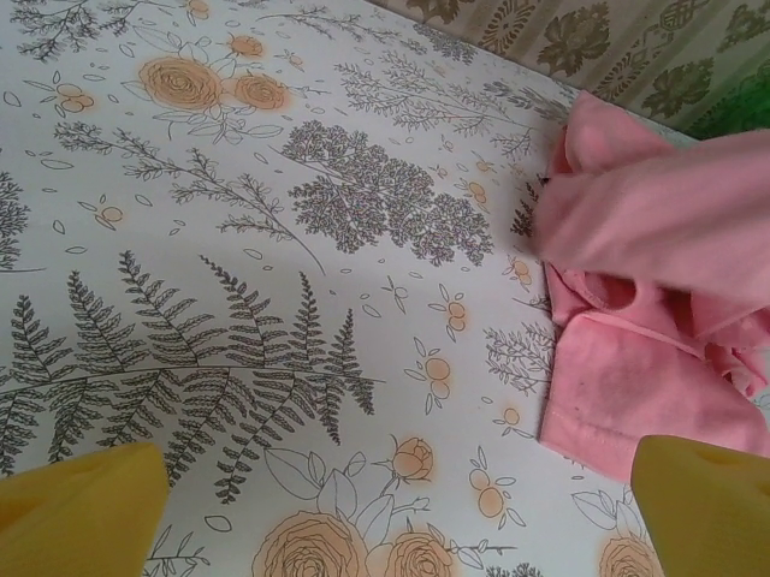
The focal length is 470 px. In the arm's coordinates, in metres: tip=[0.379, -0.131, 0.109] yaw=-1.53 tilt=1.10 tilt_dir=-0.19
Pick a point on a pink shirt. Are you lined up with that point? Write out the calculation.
Pink shirt: at (650, 325)
Where the gripper would land, going straight down: (289, 523)
Gap right in the picture ≈ 0.191 m
Gap up in the picture ≈ 0.109 m
Picture right, in the arm's axes = (cos(yaw), sin(yaw)) = (cos(-1.53), sin(-1.53)) = (0.041, -0.999)
Picture up, in the arm's axes = (-sin(yaw), cos(yaw)) = (0.999, 0.041)
Move = gap right × picture right + gap up × picture up = 0.191 × (0.041, -0.999) + 0.109 × (0.999, 0.041) = (0.117, -0.186) m
New position = tip + move = (0.379, -0.131) + (0.117, -0.186) = (0.496, -0.317) m
Length of the move = √(0.117² + (-0.186)²) = 0.220 m
Lined up (within 0.02 m)? 0.220 ≥ 0.02, so no
